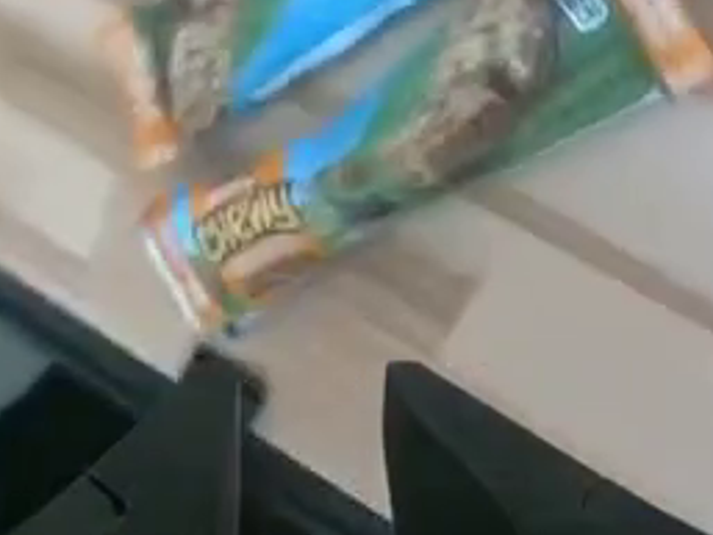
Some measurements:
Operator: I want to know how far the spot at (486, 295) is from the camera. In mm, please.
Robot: 224 mm
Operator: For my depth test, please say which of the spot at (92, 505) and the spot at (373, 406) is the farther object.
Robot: the spot at (373, 406)
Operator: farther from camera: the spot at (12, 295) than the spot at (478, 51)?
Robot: yes
